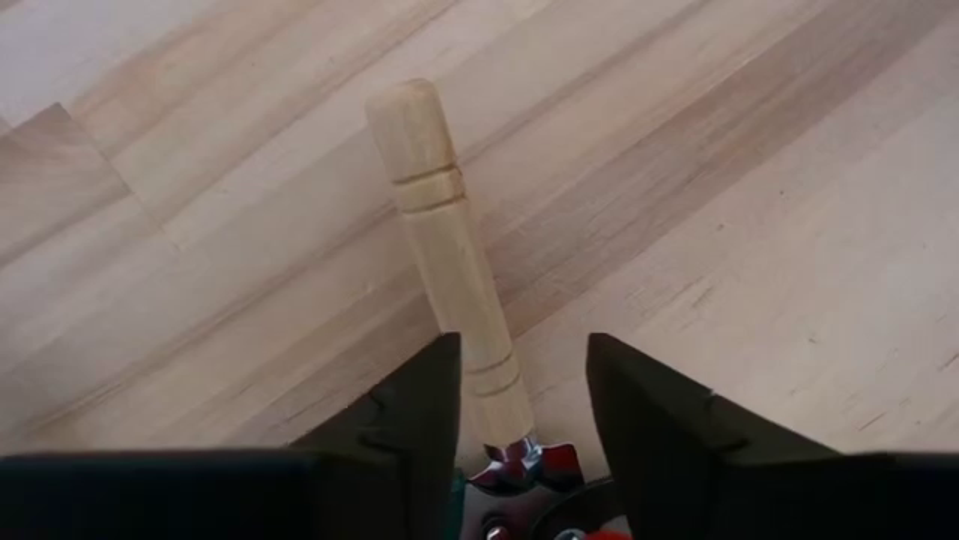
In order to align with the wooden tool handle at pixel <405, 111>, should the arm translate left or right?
left
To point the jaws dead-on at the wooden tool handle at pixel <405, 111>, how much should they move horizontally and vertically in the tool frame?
left by 0.027 m, then up by 0.053 m
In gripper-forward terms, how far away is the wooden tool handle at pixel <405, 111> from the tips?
about 0.014 m
